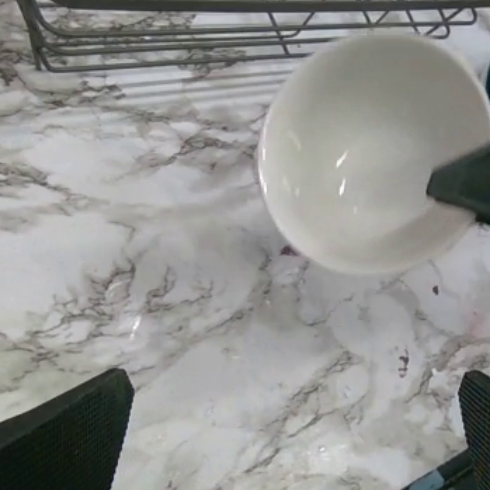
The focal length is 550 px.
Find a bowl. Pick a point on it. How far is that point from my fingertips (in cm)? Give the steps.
Where the fingertips would meet: at (294, 382), depth: about 14.9 cm
Bowl: at (371, 143), depth: about 28.6 cm
Forward = object depth - fingertip depth = 28.6 - 14.9 = 13.7 cm
Right of the fingertips: about 3.4 cm
Down from the fingertips: about -10.7 cm
Distance = sqrt(forward^2 + right^2 + down^2) = sqrt(13.7^2 + 3.4^2 + (-10.7)^2) = 17.7 cm
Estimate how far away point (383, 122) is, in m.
0.281
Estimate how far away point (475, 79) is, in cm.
24.4
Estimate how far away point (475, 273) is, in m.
0.537
